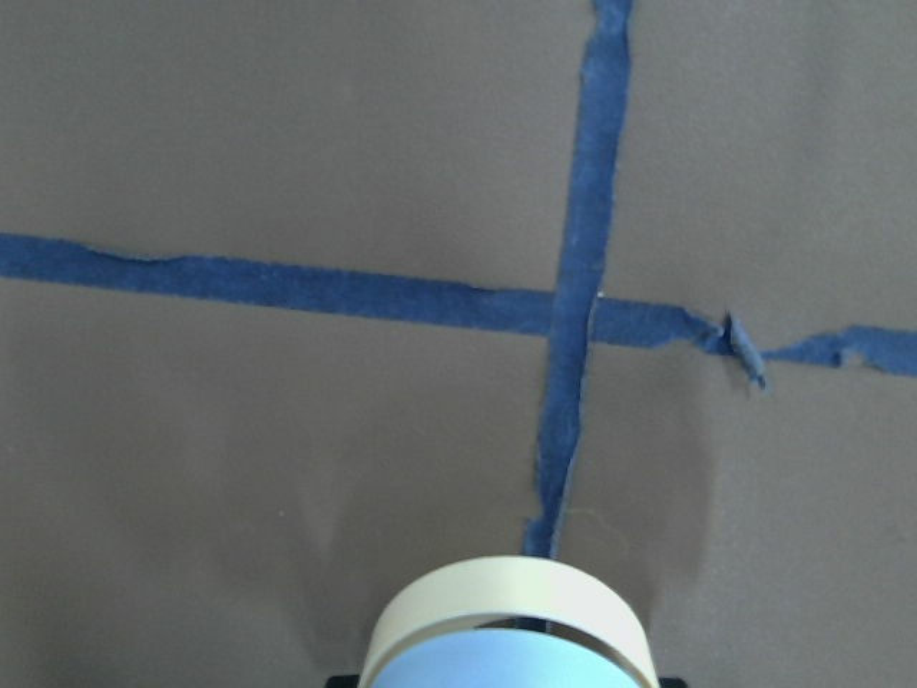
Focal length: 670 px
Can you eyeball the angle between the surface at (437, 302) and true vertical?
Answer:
Approximately 90°
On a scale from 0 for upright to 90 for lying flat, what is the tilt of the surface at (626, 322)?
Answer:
Approximately 90°
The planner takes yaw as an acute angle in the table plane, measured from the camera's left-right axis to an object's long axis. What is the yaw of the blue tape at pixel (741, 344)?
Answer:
Approximately 57°
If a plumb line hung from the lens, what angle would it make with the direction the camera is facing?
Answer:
Approximately 9°
